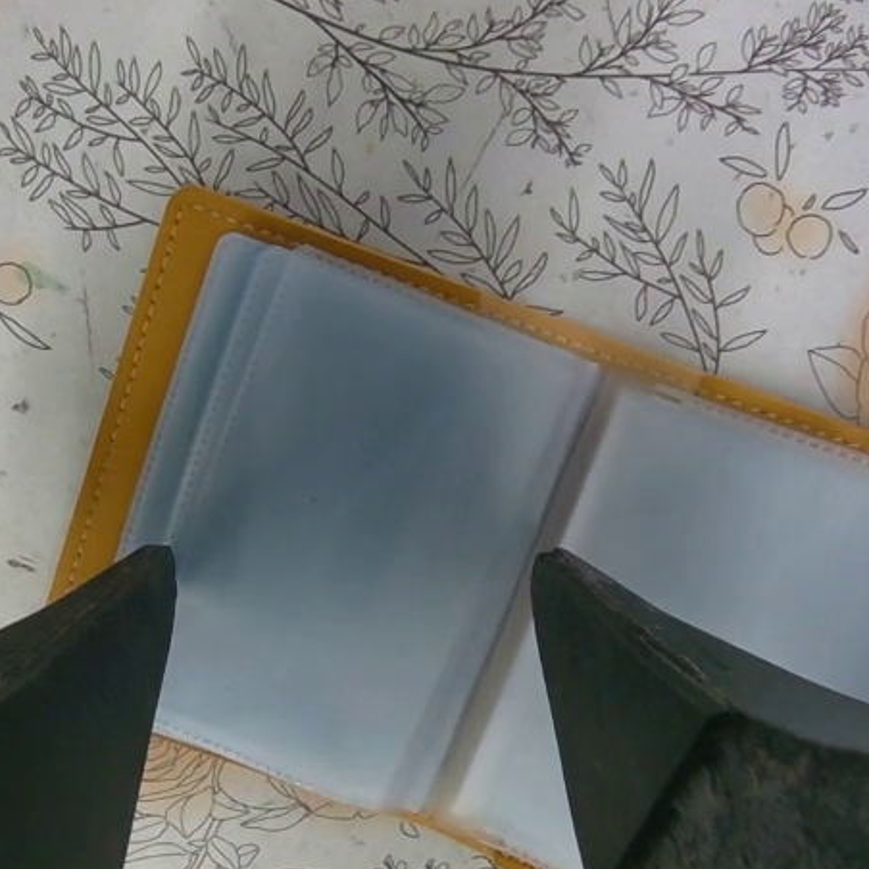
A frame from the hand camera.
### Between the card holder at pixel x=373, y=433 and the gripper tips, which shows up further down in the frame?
the gripper tips

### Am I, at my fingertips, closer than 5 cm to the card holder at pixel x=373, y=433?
yes

